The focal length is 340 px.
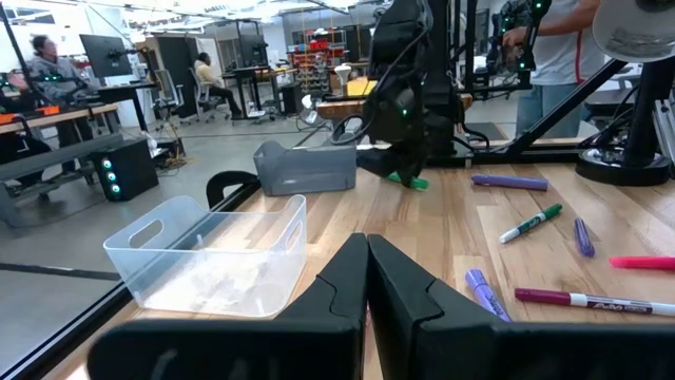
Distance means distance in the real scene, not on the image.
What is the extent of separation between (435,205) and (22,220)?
3.57 meters

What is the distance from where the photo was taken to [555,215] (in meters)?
0.49

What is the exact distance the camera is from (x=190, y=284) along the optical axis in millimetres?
351

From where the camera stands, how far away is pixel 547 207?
0.52 m

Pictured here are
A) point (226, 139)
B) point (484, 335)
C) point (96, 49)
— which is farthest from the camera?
point (226, 139)

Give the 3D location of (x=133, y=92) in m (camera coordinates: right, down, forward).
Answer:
(-2.152, -1.048, 3.529)

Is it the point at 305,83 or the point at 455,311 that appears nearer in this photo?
the point at 455,311

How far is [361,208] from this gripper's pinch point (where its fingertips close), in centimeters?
46.6

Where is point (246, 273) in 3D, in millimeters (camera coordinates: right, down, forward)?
(-93, 81, 340)

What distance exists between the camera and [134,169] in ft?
10.05

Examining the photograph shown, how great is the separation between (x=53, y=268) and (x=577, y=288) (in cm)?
257.4

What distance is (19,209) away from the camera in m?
3.04

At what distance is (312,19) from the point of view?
455.6cm

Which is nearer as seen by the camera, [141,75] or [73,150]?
[73,150]

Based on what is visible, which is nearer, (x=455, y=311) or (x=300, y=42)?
(x=455, y=311)

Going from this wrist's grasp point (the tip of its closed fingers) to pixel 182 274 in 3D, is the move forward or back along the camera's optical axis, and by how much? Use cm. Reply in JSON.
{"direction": "forward", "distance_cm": 23.8}

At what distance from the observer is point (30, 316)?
159.8 cm

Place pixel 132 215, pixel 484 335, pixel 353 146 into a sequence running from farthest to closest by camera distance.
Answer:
pixel 132 215, pixel 353 146, pixel 484 335

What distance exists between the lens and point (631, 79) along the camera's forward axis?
0.61 meters

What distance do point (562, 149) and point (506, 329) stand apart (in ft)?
2.68

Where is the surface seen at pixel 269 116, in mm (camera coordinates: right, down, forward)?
(-1062, -1149, 5147)

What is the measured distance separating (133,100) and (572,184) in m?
4.03

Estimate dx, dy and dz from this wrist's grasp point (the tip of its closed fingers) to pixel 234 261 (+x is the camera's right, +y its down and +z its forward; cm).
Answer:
(-11.3, 4.8, 22.4)

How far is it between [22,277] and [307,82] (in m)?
3.67

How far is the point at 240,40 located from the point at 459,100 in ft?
15.25

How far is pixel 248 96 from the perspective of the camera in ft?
16.94

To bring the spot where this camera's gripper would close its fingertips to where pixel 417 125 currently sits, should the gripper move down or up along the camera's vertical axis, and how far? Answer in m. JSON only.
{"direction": "up", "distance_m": 0.124}
